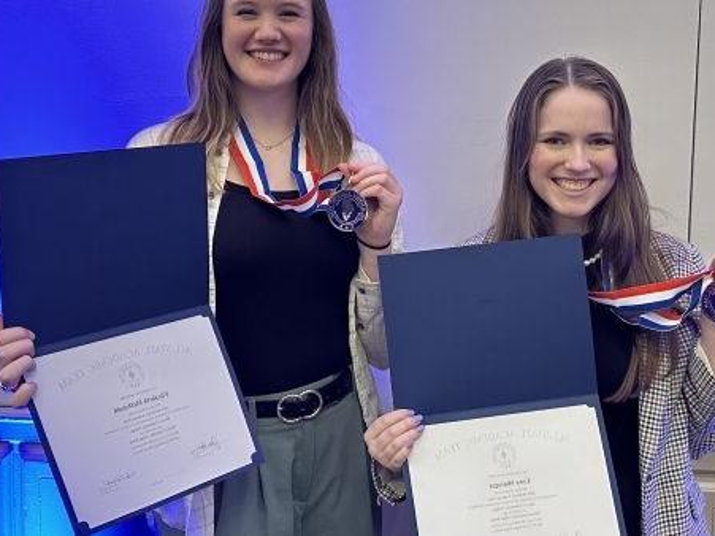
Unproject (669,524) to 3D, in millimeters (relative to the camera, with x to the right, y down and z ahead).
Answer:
(507, 416, 1346)

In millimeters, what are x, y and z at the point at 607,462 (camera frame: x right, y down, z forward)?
(354, 274, 1175)

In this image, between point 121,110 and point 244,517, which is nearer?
point 244,517

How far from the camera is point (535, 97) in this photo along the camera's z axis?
1.43m

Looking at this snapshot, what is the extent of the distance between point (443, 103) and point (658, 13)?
0.54 m

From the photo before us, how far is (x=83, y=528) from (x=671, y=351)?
3.11 ft

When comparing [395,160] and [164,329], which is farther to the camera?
[395,160]

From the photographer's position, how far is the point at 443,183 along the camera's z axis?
80.9 inches

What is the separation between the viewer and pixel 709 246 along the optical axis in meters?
1.96

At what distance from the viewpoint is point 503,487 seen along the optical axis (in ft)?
3.83

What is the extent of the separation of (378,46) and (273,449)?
106 centimetres

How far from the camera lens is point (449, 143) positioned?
2038 mm

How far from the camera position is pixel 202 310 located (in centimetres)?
130

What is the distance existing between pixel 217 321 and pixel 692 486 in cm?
85

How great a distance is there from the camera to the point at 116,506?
126 centimetres

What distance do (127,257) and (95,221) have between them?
2.8 inches

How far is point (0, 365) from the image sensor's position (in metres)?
1.23

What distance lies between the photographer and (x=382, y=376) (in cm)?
207

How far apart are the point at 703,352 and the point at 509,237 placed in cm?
38

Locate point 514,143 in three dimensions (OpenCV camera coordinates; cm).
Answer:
(28, -22, 148)
